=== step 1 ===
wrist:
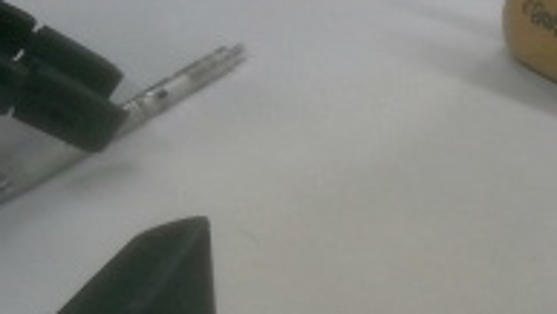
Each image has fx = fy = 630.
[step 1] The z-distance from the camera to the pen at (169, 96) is 12.6 inches.
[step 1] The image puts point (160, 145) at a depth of 11.7 inches.
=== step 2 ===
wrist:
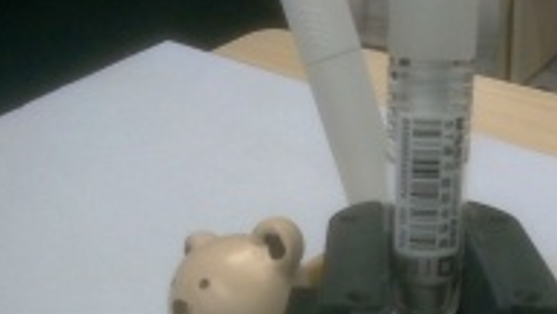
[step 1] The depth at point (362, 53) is 13.0 inches.
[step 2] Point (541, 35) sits 67.2 inches from the camera.
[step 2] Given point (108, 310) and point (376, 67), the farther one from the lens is point (376, 67).
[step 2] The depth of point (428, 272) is 3.2 inches.
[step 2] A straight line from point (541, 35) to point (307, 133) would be 61.5 inches long.
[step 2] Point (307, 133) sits 14.1 inches from the camera.
